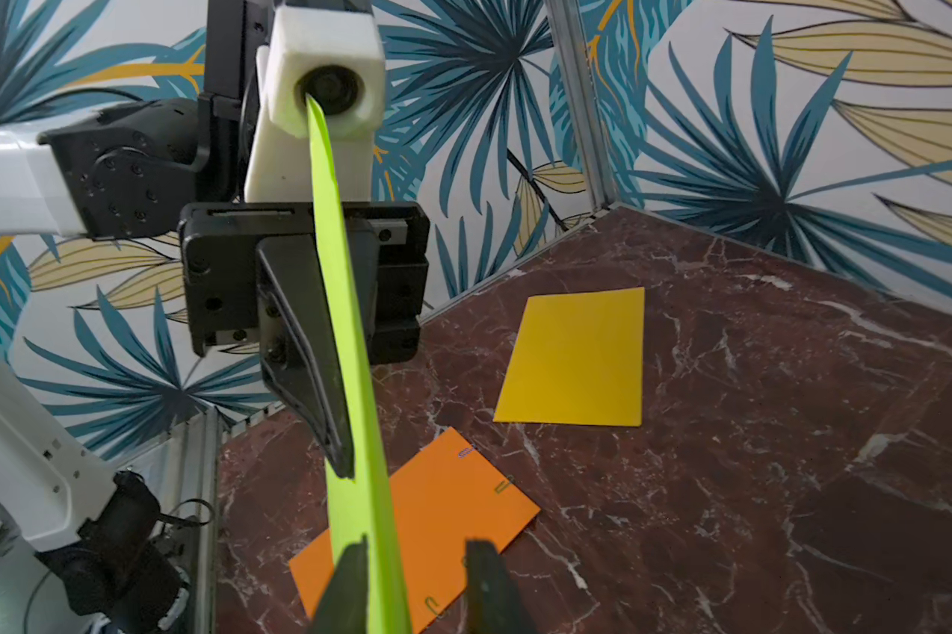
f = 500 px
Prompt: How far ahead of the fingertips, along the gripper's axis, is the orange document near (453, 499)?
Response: 28.6 cm

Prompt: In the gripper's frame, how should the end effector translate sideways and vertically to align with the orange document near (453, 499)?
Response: right by 3.5 cm; down by 30.7 cm

